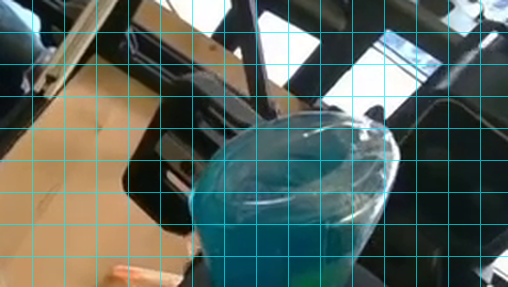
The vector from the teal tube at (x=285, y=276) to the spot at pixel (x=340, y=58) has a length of 36.4 inches.
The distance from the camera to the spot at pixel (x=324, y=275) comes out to 3.1 inches.
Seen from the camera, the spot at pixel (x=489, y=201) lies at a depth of 7.5 inches.
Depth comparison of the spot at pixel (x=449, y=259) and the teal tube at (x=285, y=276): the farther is the spot at pixel (x=449, y=259).
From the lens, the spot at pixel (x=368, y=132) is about 3.3 inches away.
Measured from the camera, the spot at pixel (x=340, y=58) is 38.5 inches away.
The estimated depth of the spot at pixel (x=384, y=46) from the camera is 37.9 inches.
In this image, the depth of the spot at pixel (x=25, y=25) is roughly 40.2 inches.
